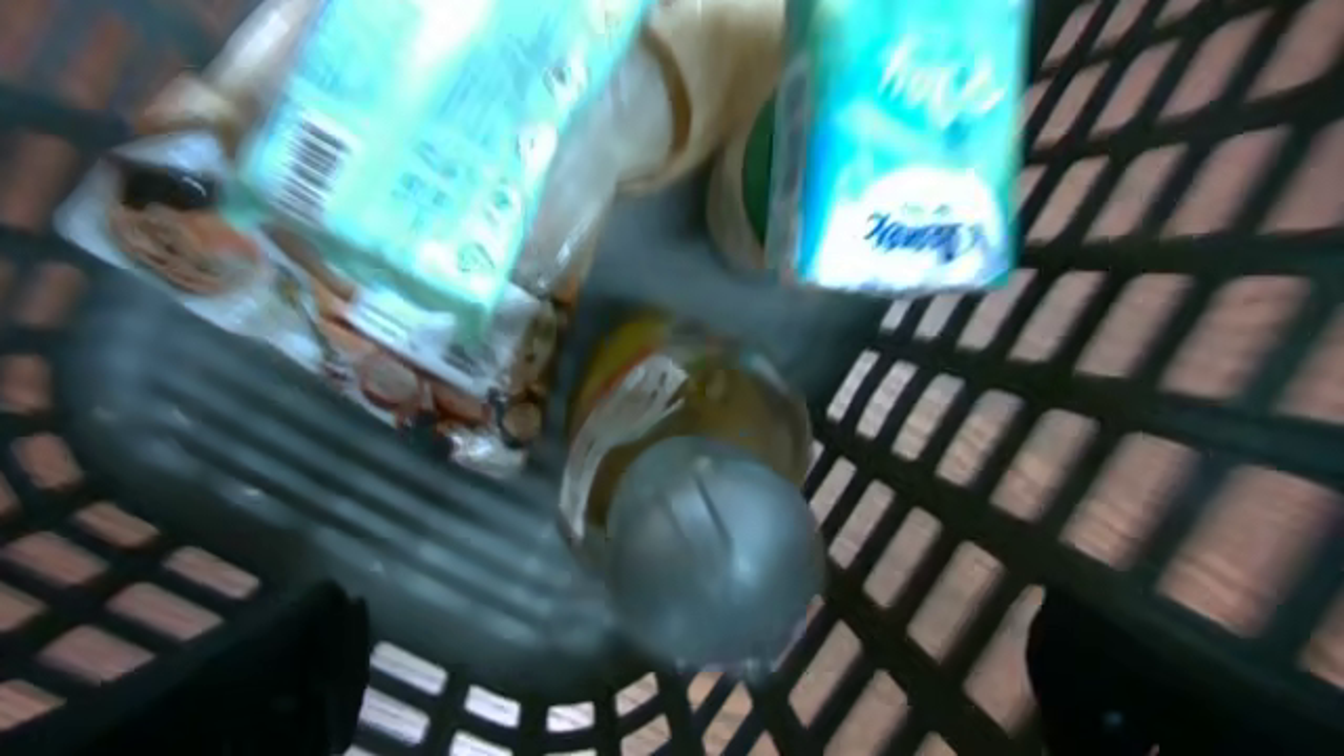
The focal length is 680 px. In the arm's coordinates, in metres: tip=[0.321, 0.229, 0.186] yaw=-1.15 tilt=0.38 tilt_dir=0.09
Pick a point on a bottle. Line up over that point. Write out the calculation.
Bottle: at (694, 526)
Going straight down, the gripper lands at: (661, 596)
Gap right in the picture: about 0.006 m
Gap up in the picture: about 0.011 m
Picture right, in the arm's axes = (cos(yaw), sin(yaw)) = (cos(-1.15), sin(-1.15)) = (0.408, -0.913)
Picture up, in the arm's axes = (-sin(yaw), cos(yaw)) = (0.913, 0.408)
Move = gap right * picture right + gap up * picture up = 0.006 * (0.408, -0.913) + 0.011 * (0.913, 0.408) = (0.012, -0.001) m
Target = tip + move = (0.321, 0.229) + (0.012, -0.001) = (0.333, 0.228) m
Length of the move = sqrt(0.012^2 + (-0.001)^2) = 0.012 m
Lined up before the move (within 0.02 m)? 0.012 < 0.02, so yes
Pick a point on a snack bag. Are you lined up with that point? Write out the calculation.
Snack bag: at (402, 370)
Going straight down, the gripper lands at: (661, 596)
Gap right in the picture: about -0.079 m
Gap up in the picture: about 0.021 m
Picture right, in the arm's axes = (cos(yaw), sin(yaw)) = (cos(-1.15), sin(-1.15)) = (0.408, -0.913)
Picture up, in the arm's axes = (-sin(yaw), cos(yaw)) = (0.913, 0.408)
Move = gap right * picture right + gap up * picture up = -0.079 * (0.408, -0.913) + 0.021 * (0.913, 0.408) = (-0.013, 0.081) m
Target = tip + move = (0.321, 0.229) + (-0.013, 0.081) = (0.308, 0.310) m
Length of the move = sqrt((-0.013)^2 + 0.081^2) = 0.082 m
Lined up (within 0.02 m)? 0.082 >= 0.02, so no
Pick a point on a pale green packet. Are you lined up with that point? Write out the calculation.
Pale green packet: at (418, 148)
Going straight down, the gripper lands at: (661, 596)
Gap right in the picture: about -0.063 m
Gap up in the picture: about 0.094 m
Picture right, in the arm's axes = (cos(yaw), sin(yaw)) = (cos(-1.15), sin(-1.15)) = (0.408, -0.913)
Picture up, in the arm's axes = (-sin(yaw), cos(yaw)) = (0.913, 0.408)
Move = gap right * picture right + gap up * picture up = -0.063 * (0.408, -0.913) + 0.094 * (0.913, 0.408) = (0.060, 0.096) m
Target = tip + move = (0.321, 0.229) + (0.060, 0.096) = (0.381, 0.325) m
Length of the move = sqrt(0.060^2 + 0.096^2) = 0.113 m
Lined up (within 0.02 m)? 0.113 >= 0.02, so no
